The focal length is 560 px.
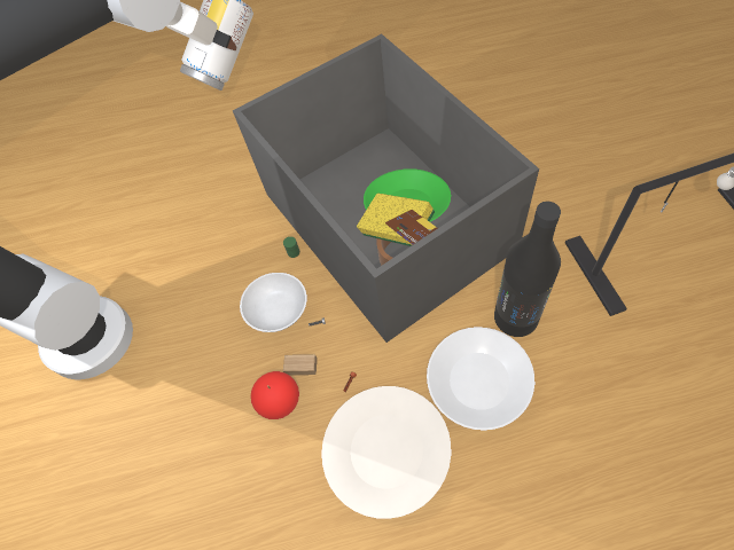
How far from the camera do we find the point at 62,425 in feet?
3.017

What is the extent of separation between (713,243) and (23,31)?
1.070m

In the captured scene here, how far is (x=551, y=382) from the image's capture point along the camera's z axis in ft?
2.844

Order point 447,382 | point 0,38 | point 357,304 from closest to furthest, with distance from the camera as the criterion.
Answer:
point 0,38, point 447,382, point 357,304

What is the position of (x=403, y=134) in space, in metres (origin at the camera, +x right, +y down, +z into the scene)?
(0.075, -0.285, 1.125)

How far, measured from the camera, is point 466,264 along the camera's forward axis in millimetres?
896

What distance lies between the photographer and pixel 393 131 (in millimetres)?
1155

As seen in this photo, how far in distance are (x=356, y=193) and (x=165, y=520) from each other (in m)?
0.638

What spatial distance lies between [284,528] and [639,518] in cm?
50.2

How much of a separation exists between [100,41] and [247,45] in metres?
0.363

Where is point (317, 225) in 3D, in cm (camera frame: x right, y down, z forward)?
(-7.5, -7.7, 86.7)

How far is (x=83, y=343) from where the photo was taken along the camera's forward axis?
92.1 centimetres

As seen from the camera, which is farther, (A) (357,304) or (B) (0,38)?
(A) (357,304)

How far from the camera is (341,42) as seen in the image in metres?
1.325

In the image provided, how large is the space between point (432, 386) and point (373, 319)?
0.479 ft

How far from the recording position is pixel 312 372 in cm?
90.7

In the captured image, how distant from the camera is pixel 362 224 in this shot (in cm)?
93.3

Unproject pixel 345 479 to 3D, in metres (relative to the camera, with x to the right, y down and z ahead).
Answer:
(-0.030, 0.299, 0.819)

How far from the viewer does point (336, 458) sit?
2.737ft

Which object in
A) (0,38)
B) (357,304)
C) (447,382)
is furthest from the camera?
(357,304)

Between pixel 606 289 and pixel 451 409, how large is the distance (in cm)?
34.3
